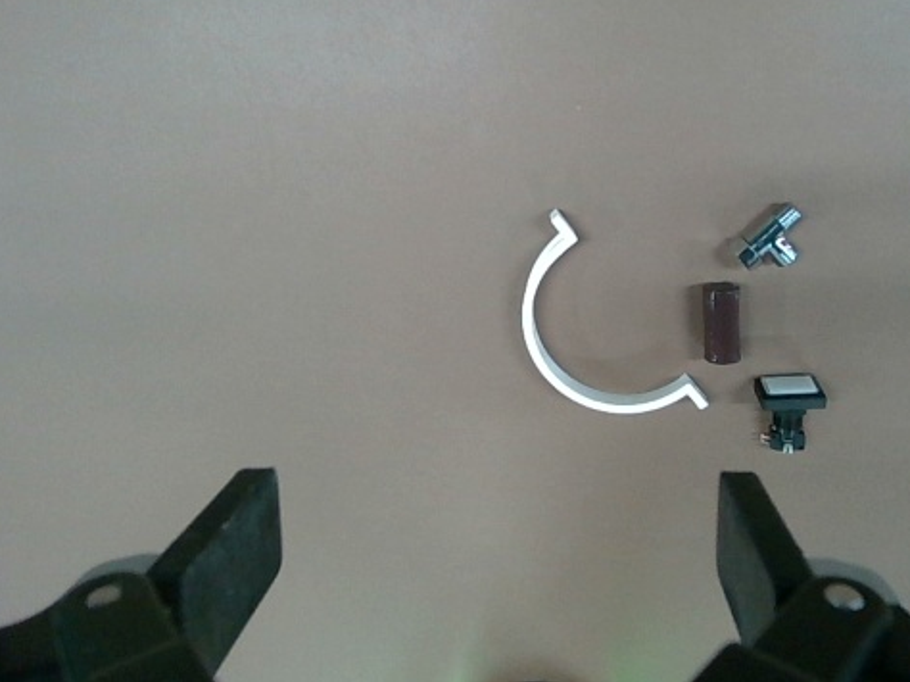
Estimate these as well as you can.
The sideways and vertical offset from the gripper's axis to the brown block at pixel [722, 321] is 14.8cm to the right and 4.4cm down.
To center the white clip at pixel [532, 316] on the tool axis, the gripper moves 0.1cm to the left and 4.5cm down.
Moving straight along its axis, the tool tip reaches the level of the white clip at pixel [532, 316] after 44.6cm.
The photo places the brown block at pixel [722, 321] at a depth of 58.2cm.
